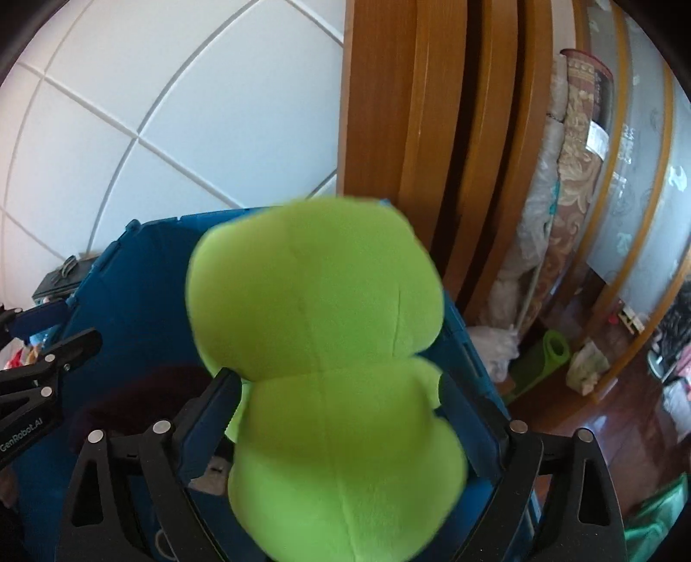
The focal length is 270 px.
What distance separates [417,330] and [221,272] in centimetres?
9.6

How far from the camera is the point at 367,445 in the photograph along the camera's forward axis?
0.310ft

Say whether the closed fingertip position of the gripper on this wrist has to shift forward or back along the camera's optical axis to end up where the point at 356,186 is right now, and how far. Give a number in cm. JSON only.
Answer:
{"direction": "forward", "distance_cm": 30.1}

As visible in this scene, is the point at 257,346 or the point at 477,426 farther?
the point at 257,346

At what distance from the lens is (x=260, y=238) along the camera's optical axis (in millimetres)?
118

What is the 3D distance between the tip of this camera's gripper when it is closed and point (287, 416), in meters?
0.037

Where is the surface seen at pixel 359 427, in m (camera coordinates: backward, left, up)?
(-0.099, -0.008, -0.054)

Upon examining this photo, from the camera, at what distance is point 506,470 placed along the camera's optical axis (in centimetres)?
5.1

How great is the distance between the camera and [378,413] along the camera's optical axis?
0.338ft

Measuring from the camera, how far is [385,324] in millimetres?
118

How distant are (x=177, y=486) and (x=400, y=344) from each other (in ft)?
0.345

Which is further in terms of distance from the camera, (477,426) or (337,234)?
(337,234)

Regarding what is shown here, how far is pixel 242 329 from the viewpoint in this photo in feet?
0.376

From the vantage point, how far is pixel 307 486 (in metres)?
0.086

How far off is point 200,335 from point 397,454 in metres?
0.104

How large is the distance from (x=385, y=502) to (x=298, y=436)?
4.6 centimetres

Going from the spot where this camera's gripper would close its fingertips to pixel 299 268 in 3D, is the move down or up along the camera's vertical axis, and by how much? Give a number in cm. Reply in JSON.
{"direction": "up", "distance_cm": 4.8}

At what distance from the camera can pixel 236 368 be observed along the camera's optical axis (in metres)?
0.115

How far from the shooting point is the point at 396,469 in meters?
0.089

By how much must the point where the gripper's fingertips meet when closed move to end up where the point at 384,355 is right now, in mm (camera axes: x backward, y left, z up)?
(11, -19, 9)

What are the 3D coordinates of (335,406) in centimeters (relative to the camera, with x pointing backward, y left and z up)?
(-10.5, 0.1, -4.7)

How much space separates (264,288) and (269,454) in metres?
0.072

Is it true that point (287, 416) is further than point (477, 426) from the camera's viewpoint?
Yes

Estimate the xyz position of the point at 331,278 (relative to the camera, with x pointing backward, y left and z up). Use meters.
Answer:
(-0.116, 0.003, 0.007)

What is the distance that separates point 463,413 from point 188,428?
95 millimetres
